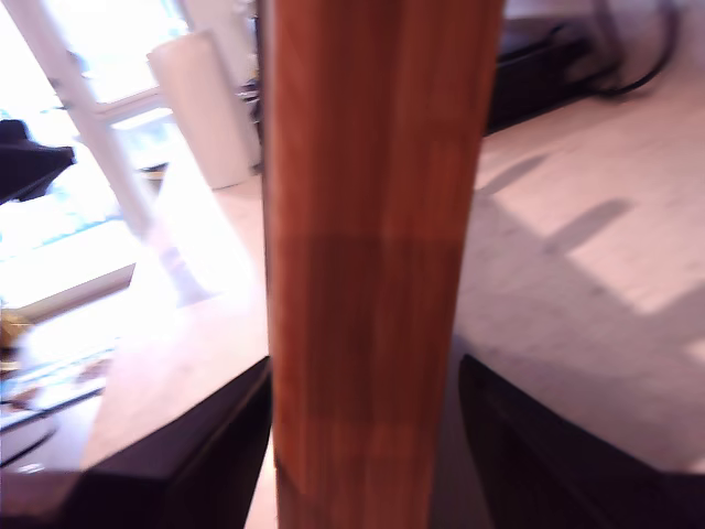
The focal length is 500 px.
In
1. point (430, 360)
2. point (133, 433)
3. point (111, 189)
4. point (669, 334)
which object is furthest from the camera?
point (111, 189)

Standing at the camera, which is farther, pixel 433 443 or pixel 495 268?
pixel 495 268

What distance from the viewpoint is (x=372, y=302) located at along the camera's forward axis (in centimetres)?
9.1

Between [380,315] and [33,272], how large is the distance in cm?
319.2

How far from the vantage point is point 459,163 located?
8.2 cm

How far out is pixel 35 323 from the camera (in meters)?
2.74

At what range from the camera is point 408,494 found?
4.38 inches

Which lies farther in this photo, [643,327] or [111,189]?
[111,189]

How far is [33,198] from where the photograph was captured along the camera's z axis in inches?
14.99

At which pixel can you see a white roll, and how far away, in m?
[210, 110], 0.761 m

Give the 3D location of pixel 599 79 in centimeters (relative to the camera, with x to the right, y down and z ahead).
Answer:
(31.4, -24.1, 65.8)

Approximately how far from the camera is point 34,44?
2.33 metres

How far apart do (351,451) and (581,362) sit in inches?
8.52

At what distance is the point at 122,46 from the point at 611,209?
2720 mm

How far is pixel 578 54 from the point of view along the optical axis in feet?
2.07

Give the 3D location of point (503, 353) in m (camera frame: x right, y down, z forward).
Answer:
(0.088, 0.054, 0.303)

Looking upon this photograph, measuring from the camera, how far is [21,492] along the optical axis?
0.06m

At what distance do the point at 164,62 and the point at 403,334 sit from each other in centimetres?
75.6
